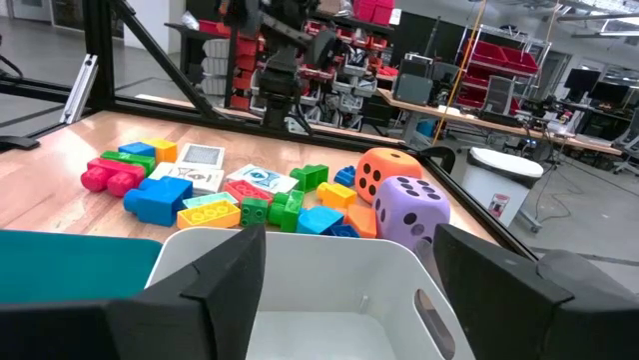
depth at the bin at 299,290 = 28.0 centimeters
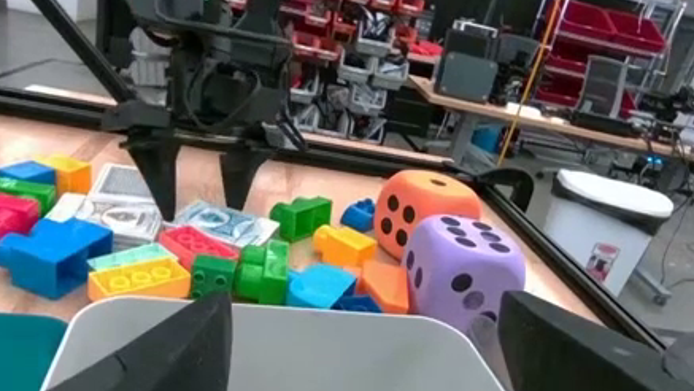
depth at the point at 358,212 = 57.5 centimeters
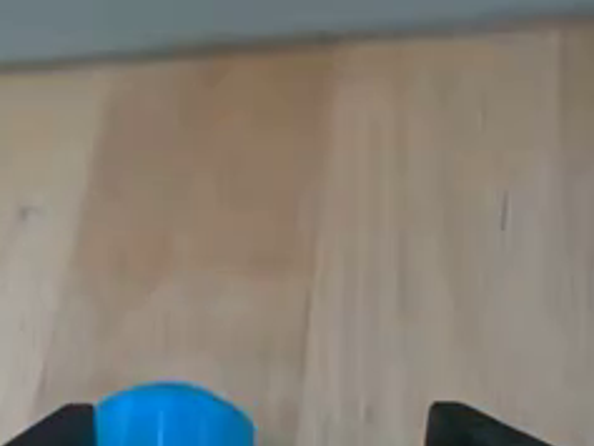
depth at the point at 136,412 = 11.4 centimeters
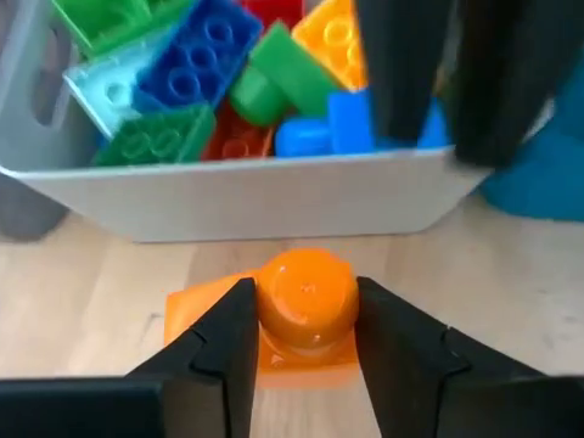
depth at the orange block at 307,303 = 9.5 centimeters
